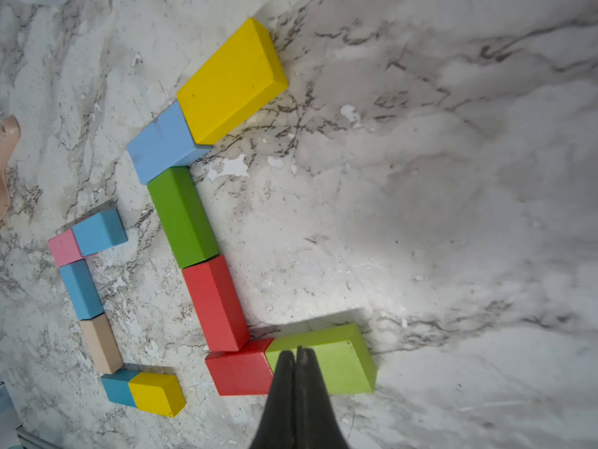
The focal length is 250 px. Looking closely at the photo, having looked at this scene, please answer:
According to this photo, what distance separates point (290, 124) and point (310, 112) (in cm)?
1.2

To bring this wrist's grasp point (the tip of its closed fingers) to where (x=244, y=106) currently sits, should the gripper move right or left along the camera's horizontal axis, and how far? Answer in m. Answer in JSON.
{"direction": "left", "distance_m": 0.025}

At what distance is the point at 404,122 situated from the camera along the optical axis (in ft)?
0.366

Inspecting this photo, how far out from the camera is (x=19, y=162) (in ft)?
0.914

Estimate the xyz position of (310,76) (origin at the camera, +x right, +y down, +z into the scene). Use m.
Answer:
(0.006, -0.068, 0.123)

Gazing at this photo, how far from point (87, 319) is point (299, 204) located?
0.278 meters

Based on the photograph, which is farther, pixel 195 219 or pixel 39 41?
pixel 39 41

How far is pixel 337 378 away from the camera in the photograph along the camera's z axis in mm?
138

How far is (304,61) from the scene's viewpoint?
0.123 m

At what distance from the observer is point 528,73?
0.303 feet

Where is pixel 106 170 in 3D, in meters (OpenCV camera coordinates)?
(-0.167, -0.043, 0.211)

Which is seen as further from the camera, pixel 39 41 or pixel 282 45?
pixel 39 41

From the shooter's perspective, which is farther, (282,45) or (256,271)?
(256,271)

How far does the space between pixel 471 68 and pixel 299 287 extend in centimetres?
12.6

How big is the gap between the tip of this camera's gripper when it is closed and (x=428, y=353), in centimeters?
7.7

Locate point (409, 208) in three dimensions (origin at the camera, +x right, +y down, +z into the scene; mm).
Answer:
(51, -7, 119)

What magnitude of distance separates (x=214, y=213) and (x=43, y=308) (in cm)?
37.3

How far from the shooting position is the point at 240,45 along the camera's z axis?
119 mm

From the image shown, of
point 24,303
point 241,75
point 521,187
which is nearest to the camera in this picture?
point 521,187

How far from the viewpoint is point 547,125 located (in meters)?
0.094

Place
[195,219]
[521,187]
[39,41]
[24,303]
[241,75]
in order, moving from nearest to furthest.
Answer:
1. [521,187]
2. [241,75]
3. [195,219]
4. [39,41]
5. [24,303]

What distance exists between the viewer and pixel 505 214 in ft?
0.342

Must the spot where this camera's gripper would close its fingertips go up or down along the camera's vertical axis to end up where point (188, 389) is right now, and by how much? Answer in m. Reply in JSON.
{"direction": "down", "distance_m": 0.093}

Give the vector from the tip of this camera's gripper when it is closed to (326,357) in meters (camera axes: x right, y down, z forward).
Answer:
(0.018, 0.017, 0.042)

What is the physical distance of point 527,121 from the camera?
0.095 metres

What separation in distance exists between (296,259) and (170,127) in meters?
0.107

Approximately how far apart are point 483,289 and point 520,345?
0.088 ft
